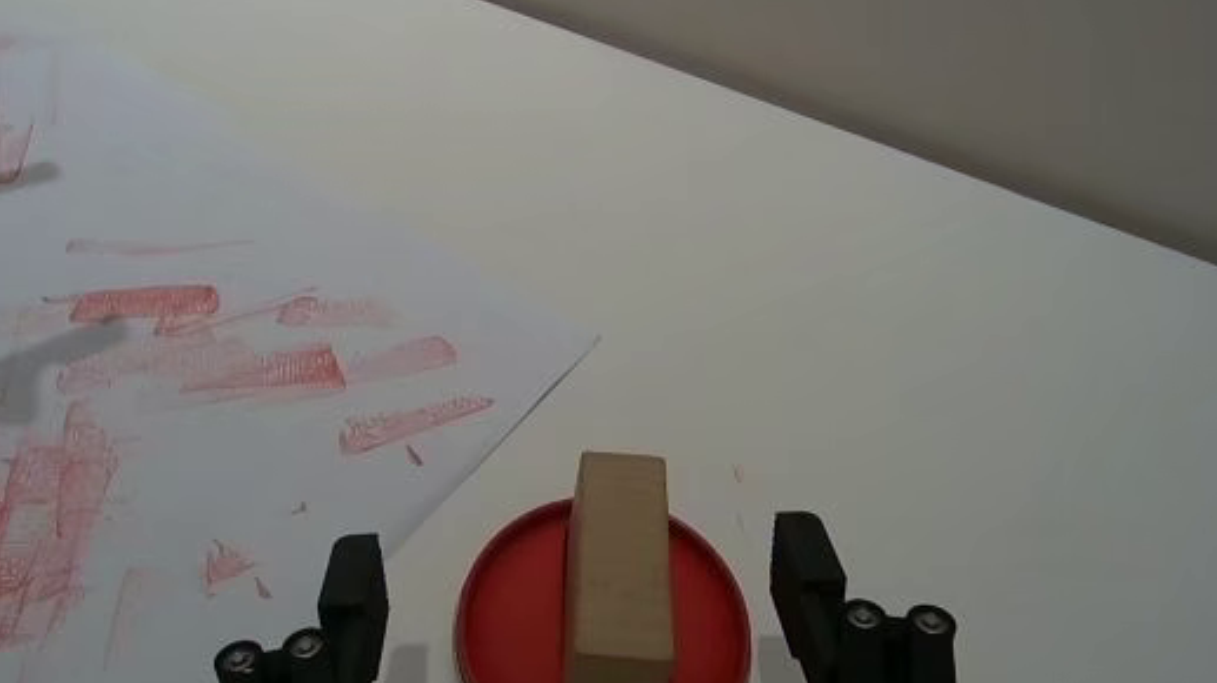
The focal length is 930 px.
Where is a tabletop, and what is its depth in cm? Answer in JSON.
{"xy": [1027, 361], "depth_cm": 28.2}
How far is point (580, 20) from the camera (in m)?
0.416
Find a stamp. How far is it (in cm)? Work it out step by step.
Position in the image: (615, 578)
Endpoints: (566, 588), (669, 588)
Span in pixels = 669 - 566 = 103 px
Real span ≈ 2.0 cm
Distance from the camera = focal length · real span / span in pixels = 930 · 2.0 / 103 = 18.1 cm
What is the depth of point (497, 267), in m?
0.295
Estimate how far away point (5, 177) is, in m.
0.310
